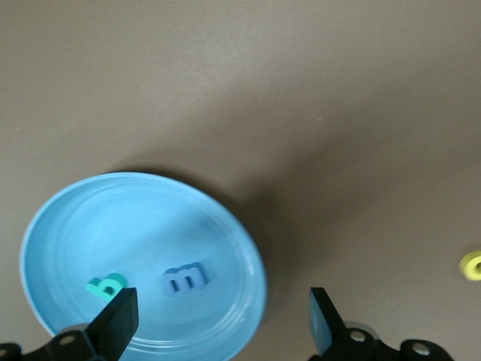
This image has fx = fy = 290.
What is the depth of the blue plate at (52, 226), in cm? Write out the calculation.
Real size ≈ 19.2 cm
Edges: (19, 266), (263, 266)
Apparent size = 263 - 19 = 244 px
Distance = focal length * real size / apparent size = 290 * 19.2 / 244 = 22.8 cm
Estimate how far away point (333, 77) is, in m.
0.205
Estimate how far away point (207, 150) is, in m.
0.223
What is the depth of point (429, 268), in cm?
24.9
